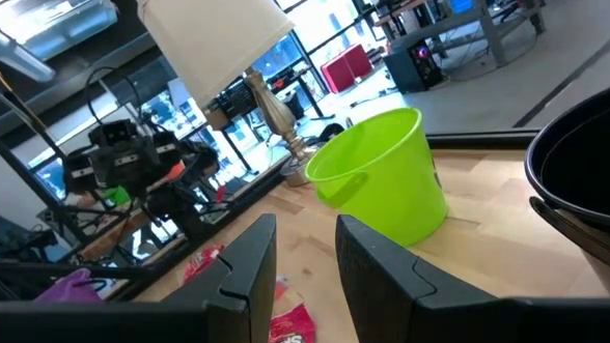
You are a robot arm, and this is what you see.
How much does the wrist need to advance for the fingertips to be even with the red candy packet at (292, 324)? A rough figure will do. ~18 cm.
Which way should you move, and how far in each direction, so you point directly at the red candy packet at (292, 324)? A rough figure will do. 0 cm left and 22 cm down.
